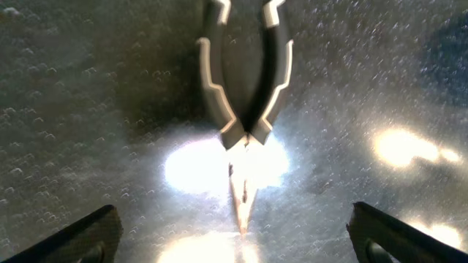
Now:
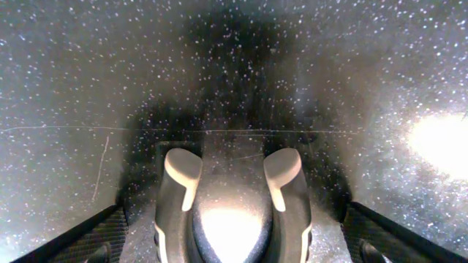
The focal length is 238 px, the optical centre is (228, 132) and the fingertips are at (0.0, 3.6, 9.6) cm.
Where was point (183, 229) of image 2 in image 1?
[222, 44]
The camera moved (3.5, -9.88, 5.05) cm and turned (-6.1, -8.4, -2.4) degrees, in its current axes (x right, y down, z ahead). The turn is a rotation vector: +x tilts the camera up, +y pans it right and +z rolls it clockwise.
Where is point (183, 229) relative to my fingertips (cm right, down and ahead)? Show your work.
Match in image 1: (222, 44)
Lens distortion: small
Corrected for the turn = (222, 44) rotated by (6.1, 8.4, 2.4) degrees = (262, 14)
Shift in y = 14 - 229 = -215 px
Pixels from centre = 14 - 132 = -118 px
Depth = (focal length × move down - pixels from centre × move ahead) / shift = (238 × (-9.88) - (-118) × 5.05) / (-215) = (-2351.44 - (-595.9)) / (-215) = -1755.54 / (-215) = 8.2 cm
Right of the camera = (x - centre x) × depth / focal length = (183 - 228) × 8.2 / 238 = -1.6 cm
Down from the camera = (y - centre y) × depth / focal length = (229 - 132) × 8.2 / 238 = 3.3 cm
Offset = (right, down, depth) - fingertips = (-1.6, 3.3, 8.2) - (0.0, 3.6, 9.6) = (-1.6, -0.3, -1.4) cm
Between the fingers? yes
